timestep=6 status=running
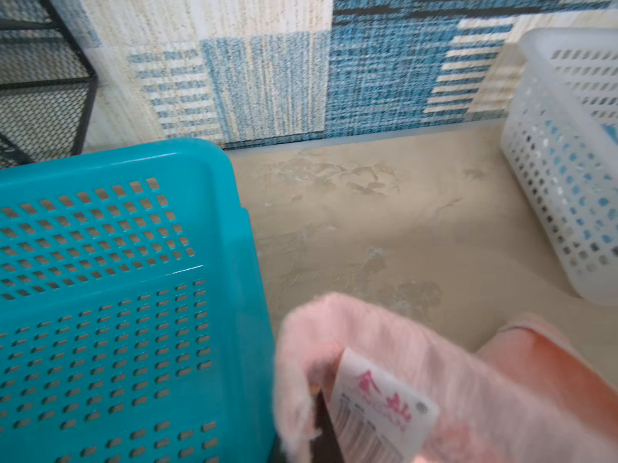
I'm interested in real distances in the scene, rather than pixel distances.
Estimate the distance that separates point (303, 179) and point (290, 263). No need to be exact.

~10 cm.

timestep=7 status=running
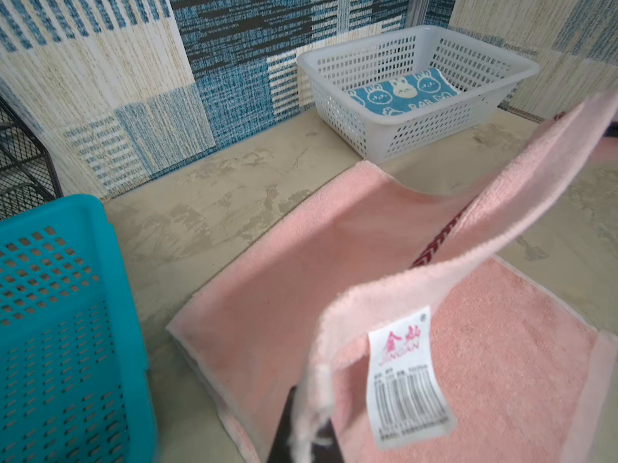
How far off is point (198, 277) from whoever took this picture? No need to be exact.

~32 cm.

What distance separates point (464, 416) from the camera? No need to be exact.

~24 cm.

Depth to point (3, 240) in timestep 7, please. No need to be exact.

~24 cm.

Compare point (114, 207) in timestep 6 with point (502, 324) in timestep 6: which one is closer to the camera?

Point (114, 207) in timestep 6.

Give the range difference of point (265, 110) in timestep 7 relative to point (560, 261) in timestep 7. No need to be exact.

~21 cm.

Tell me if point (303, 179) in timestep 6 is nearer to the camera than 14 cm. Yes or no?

No.

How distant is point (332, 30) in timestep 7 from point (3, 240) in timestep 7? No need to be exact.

~60 cm.

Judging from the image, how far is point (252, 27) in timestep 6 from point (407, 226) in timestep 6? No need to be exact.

~24 cm.

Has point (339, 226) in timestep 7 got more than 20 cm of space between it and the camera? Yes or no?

Yes.

